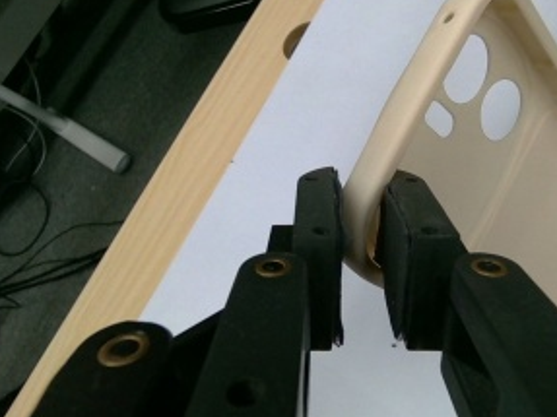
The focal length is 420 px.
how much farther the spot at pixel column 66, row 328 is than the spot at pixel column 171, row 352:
15 inches
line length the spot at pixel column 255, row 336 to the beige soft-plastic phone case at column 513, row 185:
5 inches
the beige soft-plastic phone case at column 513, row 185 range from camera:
6 inches
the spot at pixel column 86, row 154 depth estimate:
59 inches
